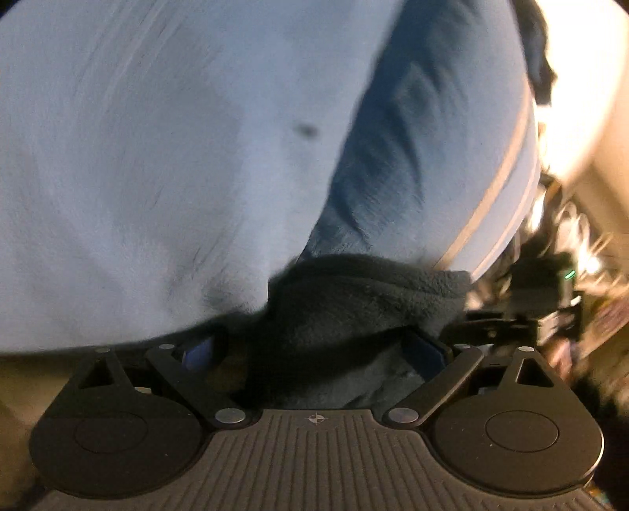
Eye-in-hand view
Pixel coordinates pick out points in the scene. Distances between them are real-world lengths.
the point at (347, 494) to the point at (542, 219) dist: 33.4 in.
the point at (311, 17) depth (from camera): 2.5 in.
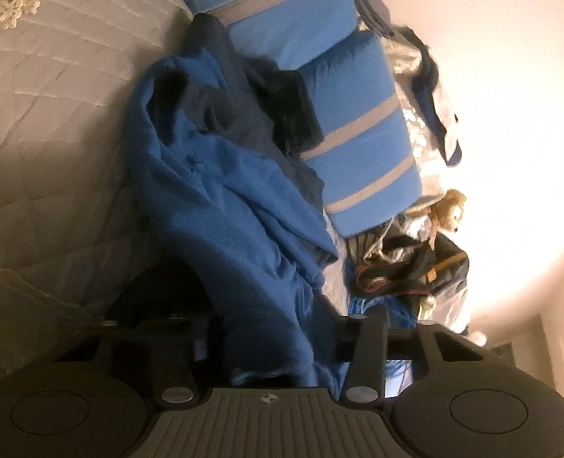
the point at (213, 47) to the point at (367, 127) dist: 18.3 in.
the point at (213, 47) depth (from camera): 15.6 in.
